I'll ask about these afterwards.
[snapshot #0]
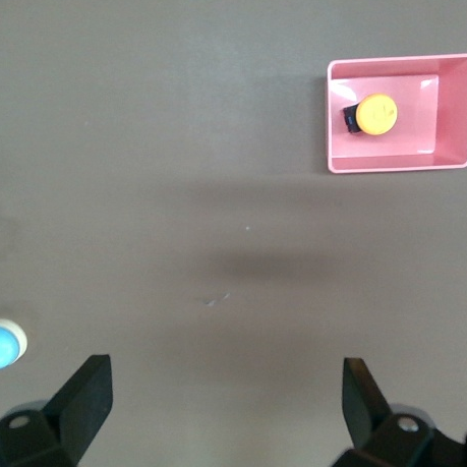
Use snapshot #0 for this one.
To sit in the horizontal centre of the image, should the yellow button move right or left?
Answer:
left
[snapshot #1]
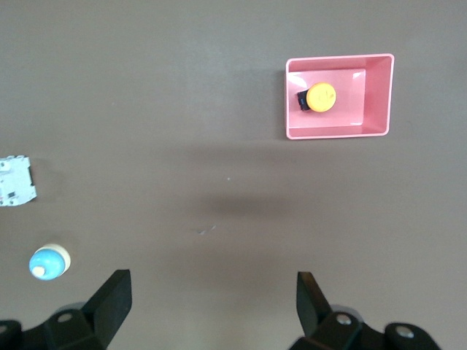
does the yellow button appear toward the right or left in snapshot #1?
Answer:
right
